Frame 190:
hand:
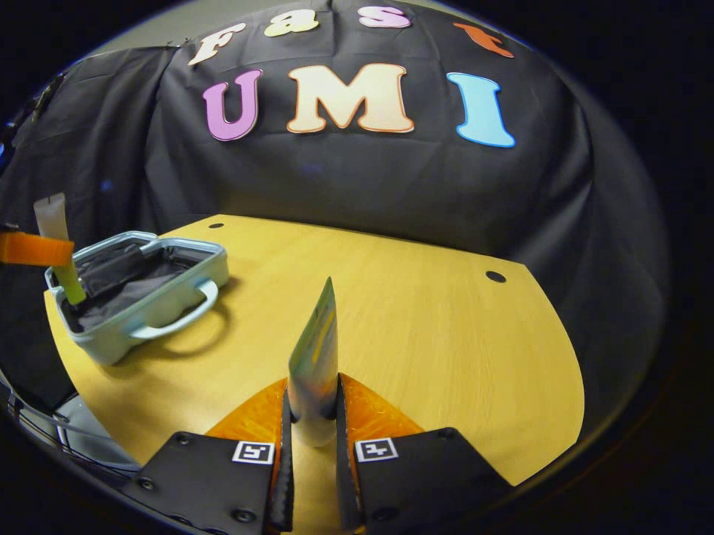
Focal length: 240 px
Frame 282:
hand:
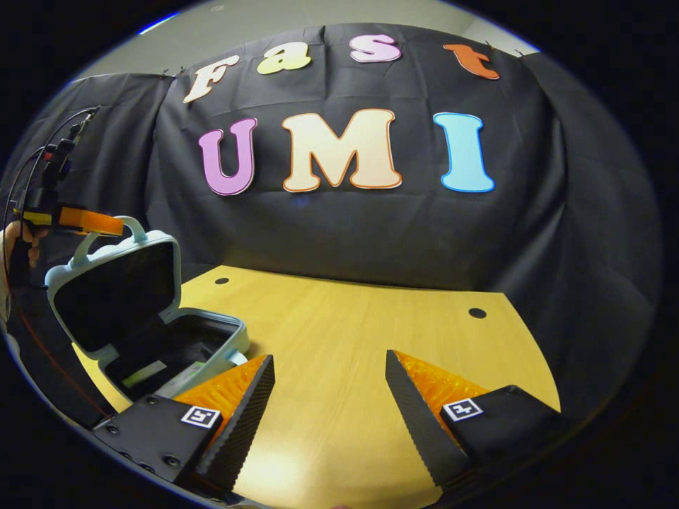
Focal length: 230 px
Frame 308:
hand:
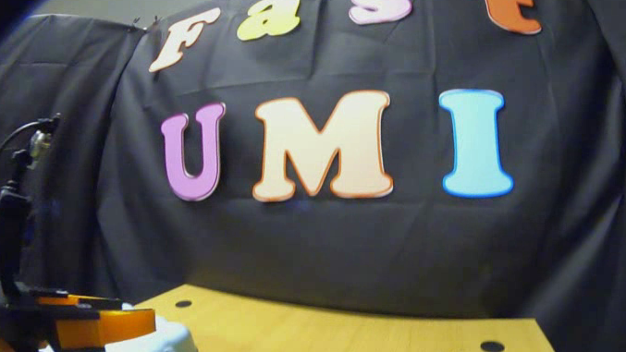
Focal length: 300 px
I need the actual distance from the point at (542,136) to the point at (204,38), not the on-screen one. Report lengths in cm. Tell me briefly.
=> Roughly 109.5 cm.
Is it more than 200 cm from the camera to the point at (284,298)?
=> Nope.
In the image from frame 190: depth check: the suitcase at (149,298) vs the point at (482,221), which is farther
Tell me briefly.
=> The point at (482,221) sits farther back.
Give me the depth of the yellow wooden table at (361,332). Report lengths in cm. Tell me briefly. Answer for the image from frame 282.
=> Somewhere near 50.2 cm.
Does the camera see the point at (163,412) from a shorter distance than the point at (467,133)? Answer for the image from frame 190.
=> Yep.
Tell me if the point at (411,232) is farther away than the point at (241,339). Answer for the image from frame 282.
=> Yep.
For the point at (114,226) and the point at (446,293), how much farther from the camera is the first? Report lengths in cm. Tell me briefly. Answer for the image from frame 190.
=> About 11.6 cm.
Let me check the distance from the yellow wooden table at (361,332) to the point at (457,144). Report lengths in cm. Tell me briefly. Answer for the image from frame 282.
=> Straight line: 67.0 cm.
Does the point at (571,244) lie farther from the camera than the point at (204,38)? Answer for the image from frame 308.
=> Nope.
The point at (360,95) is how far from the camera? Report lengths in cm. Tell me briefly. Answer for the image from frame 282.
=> Close to 56.0 cm.
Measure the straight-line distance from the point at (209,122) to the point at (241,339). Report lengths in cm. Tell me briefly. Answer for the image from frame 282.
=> Looks like 87.7 cm.
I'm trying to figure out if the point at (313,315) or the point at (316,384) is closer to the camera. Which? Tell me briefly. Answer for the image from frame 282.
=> the point at (316,384)
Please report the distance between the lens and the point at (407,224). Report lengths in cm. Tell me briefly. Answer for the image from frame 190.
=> Maybe 66.8 cm.
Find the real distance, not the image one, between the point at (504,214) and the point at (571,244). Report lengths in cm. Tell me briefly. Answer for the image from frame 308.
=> The distance is about 23.1 cm.
